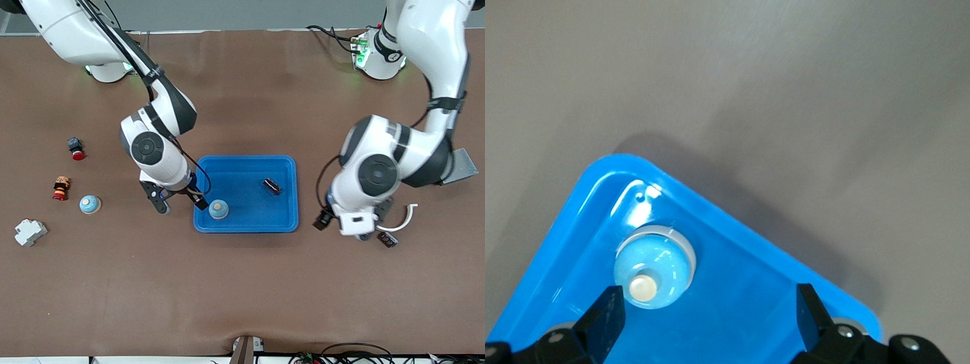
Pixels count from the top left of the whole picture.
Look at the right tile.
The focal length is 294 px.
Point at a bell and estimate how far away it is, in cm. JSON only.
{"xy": [653, 268], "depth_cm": 21.1}
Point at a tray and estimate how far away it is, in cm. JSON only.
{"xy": [735, 228], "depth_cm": 20.6}
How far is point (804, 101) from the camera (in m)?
0.216
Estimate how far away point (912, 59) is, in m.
0.207
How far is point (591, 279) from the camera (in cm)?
25.4
